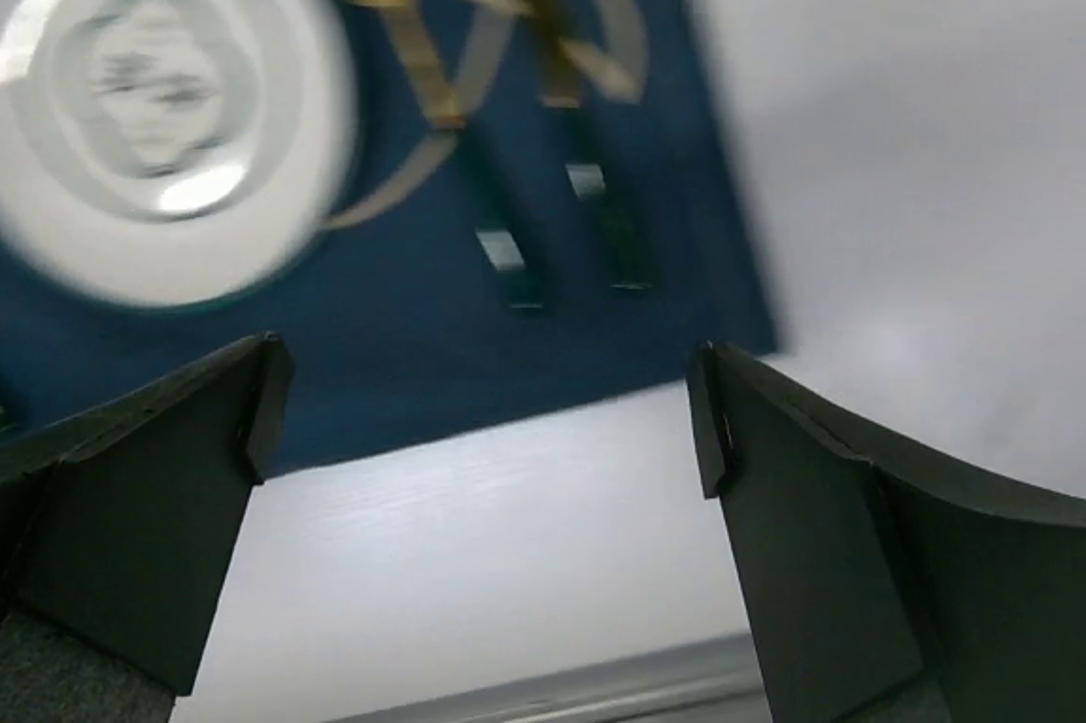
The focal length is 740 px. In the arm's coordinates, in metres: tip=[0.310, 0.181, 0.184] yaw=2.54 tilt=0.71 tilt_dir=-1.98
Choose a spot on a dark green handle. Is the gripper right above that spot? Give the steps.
Dark green handle: at (599, 189)
Spot straight below the gripper: (564, 243)
Error right in the picture ≈ 0.014 m
Error up in the picture ≈ 0.022 m
Picture right, in the arm's axes = (cos(yaw), sin(yaw)) = (cos(2.54), sin(2.54)) = (-0.824, 0.566)
Picture up, in the arm's axes = (-sin(yaw), cos(yaw)) = (-0.566, -0.824)
Move = error right × picture right + error up × picture up = 0.014 × (-0.824, 0.566) + 0.022 × (-0.566, -0.824) = (-0.024, -0.010) m
Goal = tip + move = (0.310, 0.181) + (-0.024, -0.010) = (0.286, 0.171) m
Length of the move = √((-0.024)² + (-0.010)²) = 0.026 m
Lined up (within 0.02 m)? 0.026 ≥ 0.02, so no
